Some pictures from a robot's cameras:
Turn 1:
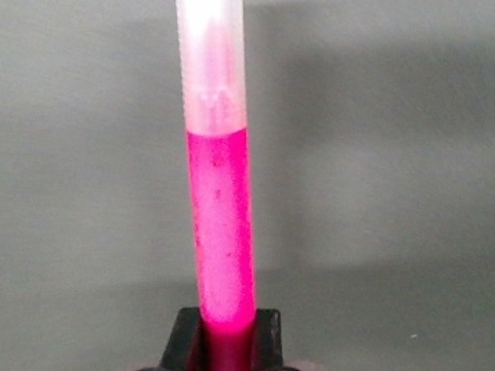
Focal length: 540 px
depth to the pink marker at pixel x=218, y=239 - 0.131 m
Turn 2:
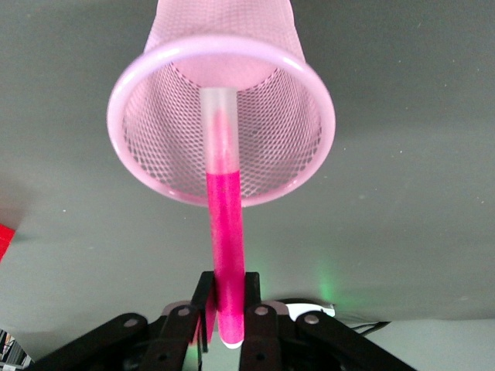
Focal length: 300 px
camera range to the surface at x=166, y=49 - 0.089 m
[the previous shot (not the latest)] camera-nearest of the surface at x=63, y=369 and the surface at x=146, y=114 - The surface at x=146, y=114
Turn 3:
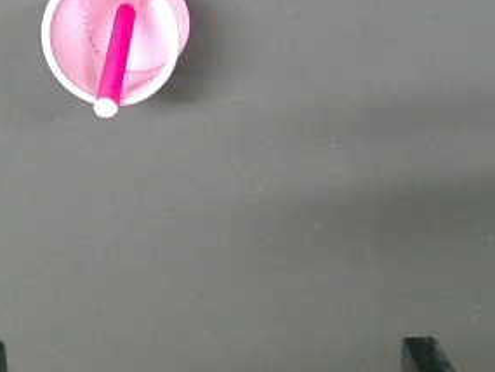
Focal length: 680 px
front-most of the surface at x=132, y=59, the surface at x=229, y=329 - The surface at x=132, y=59
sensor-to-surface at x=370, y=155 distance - 0.556 m
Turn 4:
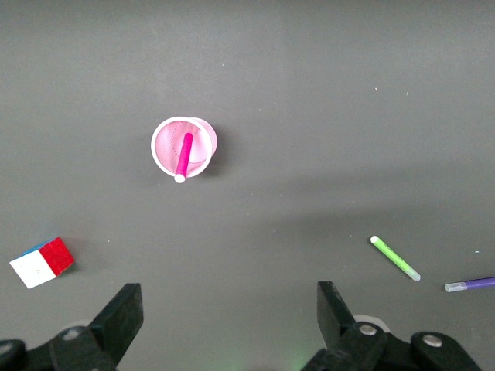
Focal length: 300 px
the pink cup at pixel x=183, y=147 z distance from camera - 0.470 m
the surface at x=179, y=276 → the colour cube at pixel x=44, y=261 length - 0.241 m
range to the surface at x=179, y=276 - 0.602 m
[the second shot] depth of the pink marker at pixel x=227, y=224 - 0.134 m
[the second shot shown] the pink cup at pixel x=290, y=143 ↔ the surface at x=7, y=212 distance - 0.329 m
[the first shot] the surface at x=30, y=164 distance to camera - 0.184 m
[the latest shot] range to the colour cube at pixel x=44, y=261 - 0.530 m
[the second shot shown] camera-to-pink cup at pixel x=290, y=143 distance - 0.156 m
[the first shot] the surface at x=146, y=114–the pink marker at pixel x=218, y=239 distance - 0.064 m
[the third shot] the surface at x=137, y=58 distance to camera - 0.527 m
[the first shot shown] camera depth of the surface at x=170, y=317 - 0.201 m
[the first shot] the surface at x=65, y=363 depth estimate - 0.211 m
